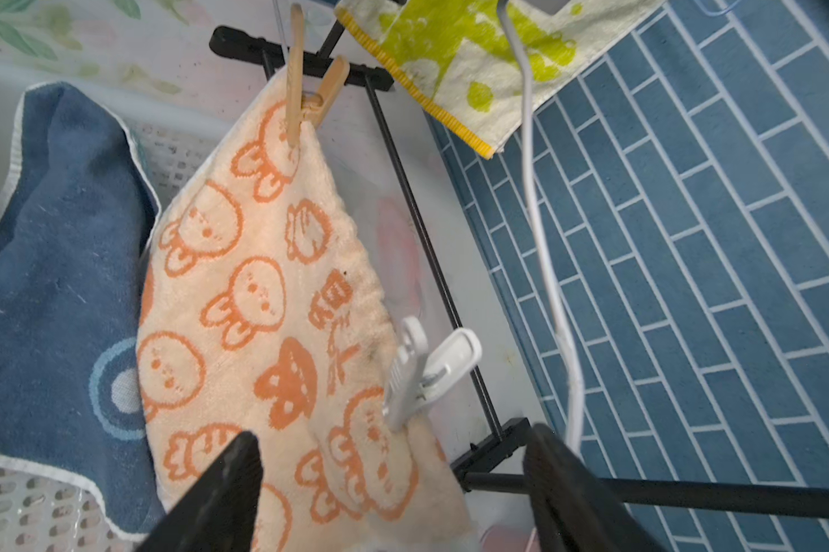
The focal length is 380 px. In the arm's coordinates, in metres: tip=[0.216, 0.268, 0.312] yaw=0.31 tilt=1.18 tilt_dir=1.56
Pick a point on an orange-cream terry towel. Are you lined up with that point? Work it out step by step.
Orange-cream terry towel: pixel (267, 346)
Where the gripper would land if lowered vertically: (169, 481)
Error right in the image: about 0.019 m
Error up in the image: about 0.066 m
Image right, in the arm's axes = (cos(yaw), sin(yaw)) = (cos(0.31), sin(0.31)) = (0.952, 0.305)
Image up, in the arm's axes = (-sin(yaw), cos(yaw)) = (-0.305, 0.952)
Move = error right * image right + error up * image up = 0.019 * (0.952, 0.305) + 0.066 * (-0.305, 0.952) = (-0.002, 0.069) m
Goal = tip + move = (0.216, 0.268) + (-0.002, 0.069) = (0.214, 0.337) m
Length of the move = sqrt((-0.002)^2 + 0.069^2) = 0.069 m
Lined up (within 0.02 m)? 0.069 >= 0.02, so no
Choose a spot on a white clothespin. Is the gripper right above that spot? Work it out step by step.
White clothespin: pixel (429, 384)
Where the gripper would land if lowered vertically: (169, 481)
Error right in the image: about 0.035 m
Error up in the image: about 0.022 m
Image right, in the arm's axes = (cos(yaw), sin(yaw)) = (cos(0.31), sin(0.31)) = (0.952, 0.305)
Image up, in the arm's axes = (-sin(yaw), cos(yaw)) = (-0.305, 0.952)
Move = error right * image right + error up * image up = 0.035 * (0.952, 0.305) + 0.022 * (-0.305, 0.952) = (0.027, 0.032) m
Goal = tip + move = (0.216, 0.268) + (0.027, 0.032) = (0.243, 0.300) m
Length of the move = sqrt(0.027^2 + 0.032^2) = 0.042 m
Lined up (within 0.02 m)? 0.042 >= 0.02, so no
